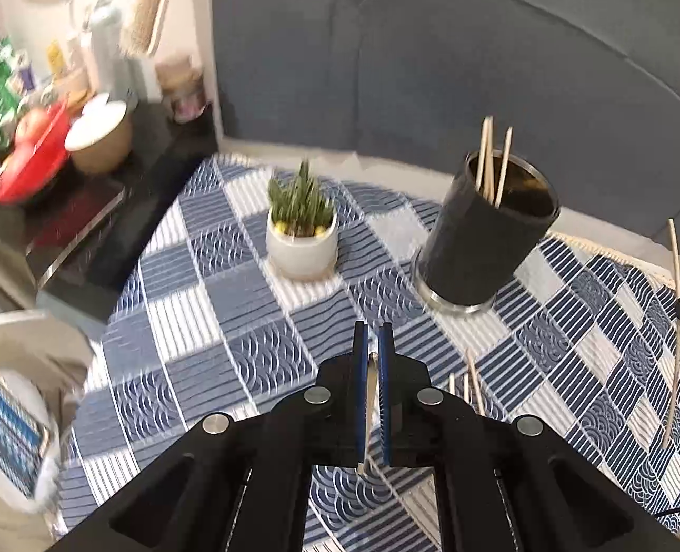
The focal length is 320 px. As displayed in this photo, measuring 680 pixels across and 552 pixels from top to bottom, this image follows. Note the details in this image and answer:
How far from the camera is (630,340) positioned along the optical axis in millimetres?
348

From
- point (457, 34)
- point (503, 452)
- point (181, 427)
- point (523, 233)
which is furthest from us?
point (457, 34)

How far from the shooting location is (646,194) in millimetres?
391

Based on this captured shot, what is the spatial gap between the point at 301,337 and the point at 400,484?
179 mm

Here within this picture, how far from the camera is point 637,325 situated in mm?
359

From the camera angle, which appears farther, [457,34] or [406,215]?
[406,215]

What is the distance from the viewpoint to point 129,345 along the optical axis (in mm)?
302

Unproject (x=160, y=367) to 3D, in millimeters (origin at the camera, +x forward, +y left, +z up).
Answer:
(295, 190, -98)

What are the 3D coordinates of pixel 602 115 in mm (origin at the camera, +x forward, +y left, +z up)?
(317, -385, 232)

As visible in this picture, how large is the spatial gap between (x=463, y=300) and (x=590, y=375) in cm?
21.9

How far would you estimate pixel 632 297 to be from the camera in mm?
389

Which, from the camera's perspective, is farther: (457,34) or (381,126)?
(381,126)

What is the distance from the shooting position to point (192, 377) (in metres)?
0.29

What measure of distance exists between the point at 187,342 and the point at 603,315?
56.5 centimetres

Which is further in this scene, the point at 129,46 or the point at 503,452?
the point at 129,46

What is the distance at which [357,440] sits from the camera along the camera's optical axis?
0.235 ft

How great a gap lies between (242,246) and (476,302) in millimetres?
286

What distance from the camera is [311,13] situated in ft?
1.02

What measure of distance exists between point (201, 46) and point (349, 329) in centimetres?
45.7

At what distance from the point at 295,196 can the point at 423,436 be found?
258 mm

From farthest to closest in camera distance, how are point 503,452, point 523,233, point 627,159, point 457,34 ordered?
point 627,159
point 457,34
point 523,233
point 503,452

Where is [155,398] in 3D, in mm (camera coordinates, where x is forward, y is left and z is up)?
(277, 190, -127)

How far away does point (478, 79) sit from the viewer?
13.48 inches
